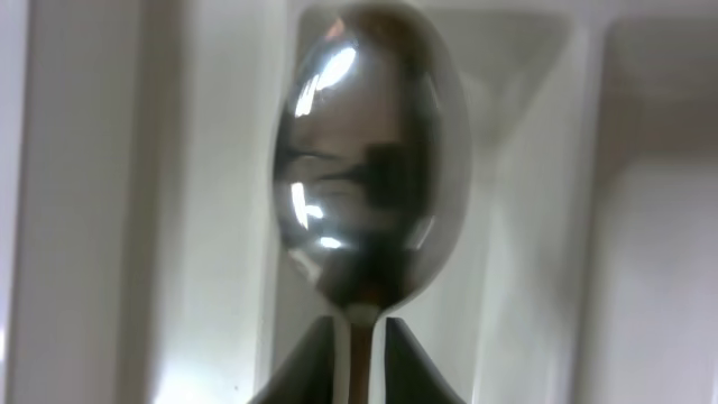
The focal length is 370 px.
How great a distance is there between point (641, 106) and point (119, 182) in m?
0.250

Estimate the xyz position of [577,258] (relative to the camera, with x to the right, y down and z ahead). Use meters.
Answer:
(0.102, 0.027, 0.166)

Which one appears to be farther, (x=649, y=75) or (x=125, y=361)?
(x=125, y=361)

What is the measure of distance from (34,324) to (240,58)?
0.173m

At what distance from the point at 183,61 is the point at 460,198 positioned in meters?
0.151

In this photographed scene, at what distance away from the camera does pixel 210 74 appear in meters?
0.180

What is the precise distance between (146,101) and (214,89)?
0.036m

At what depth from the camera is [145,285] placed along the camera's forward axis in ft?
0.601

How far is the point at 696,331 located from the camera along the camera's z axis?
16.5 cm

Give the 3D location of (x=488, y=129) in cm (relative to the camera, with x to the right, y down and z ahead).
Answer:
(6.2, -3.3, 16.9)

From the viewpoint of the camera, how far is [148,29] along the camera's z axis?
0.182 meters

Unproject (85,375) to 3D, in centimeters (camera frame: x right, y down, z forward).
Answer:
(-13.9, 9.0, 18.5)

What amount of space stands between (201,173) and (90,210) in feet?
0.200

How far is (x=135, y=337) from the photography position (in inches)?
7.24

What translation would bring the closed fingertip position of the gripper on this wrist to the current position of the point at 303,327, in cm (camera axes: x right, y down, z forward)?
(-2.5, 2.7, 8.2)

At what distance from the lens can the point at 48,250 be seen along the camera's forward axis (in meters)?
0.186

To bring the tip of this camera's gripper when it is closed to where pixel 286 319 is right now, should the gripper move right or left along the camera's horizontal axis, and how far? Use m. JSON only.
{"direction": "left", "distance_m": 0.034}

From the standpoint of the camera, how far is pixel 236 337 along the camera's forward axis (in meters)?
0.180

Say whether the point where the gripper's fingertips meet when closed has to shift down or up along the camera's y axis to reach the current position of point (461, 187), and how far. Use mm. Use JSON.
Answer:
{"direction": "up", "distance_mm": 41}

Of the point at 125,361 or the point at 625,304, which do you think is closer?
the point at 625,304

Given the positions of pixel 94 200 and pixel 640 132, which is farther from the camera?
pixel 94 200

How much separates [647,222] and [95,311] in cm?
27.0

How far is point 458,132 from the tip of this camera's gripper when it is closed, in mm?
107

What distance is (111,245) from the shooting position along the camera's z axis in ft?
0.602

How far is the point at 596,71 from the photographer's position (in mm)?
164
